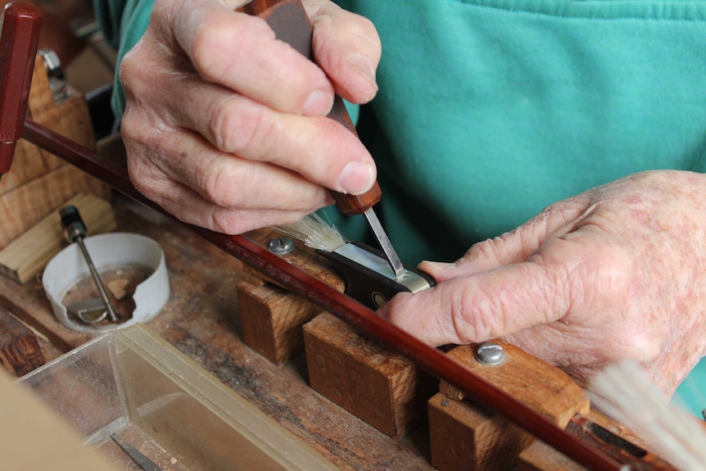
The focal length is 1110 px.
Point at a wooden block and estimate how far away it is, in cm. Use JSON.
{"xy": [527, 382], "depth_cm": 42.8}
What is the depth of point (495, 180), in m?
0.615
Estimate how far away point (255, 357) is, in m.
0.519
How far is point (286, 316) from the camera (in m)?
0.506
